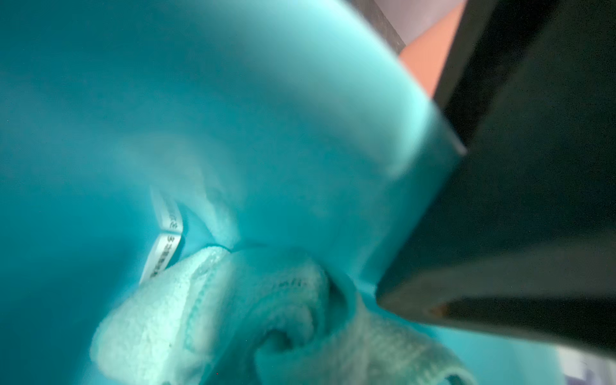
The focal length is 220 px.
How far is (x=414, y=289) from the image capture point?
0.214 ft

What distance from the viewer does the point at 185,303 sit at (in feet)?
0.291

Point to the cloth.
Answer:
(233, 316)

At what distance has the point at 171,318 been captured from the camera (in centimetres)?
8.7

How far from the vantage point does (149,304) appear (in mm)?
87

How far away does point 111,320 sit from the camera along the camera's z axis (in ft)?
0.277

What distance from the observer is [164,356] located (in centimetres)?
8.4

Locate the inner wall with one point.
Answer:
(233,100)
